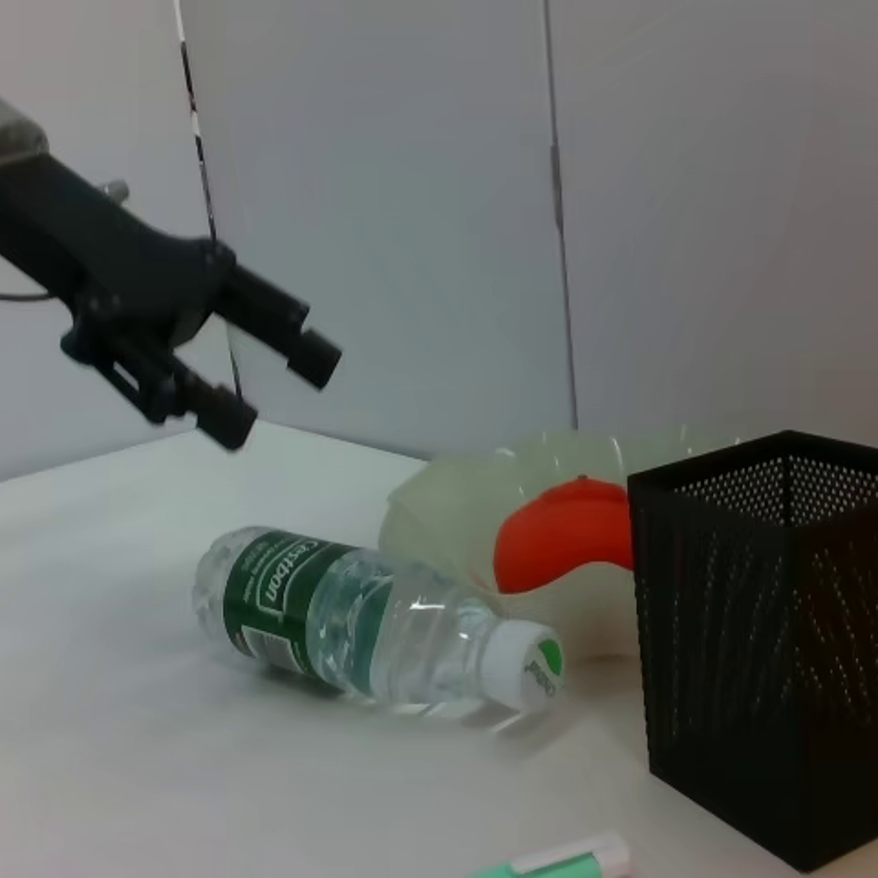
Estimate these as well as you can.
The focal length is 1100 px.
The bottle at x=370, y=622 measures 56 mm across.
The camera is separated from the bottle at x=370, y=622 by 440 mm.
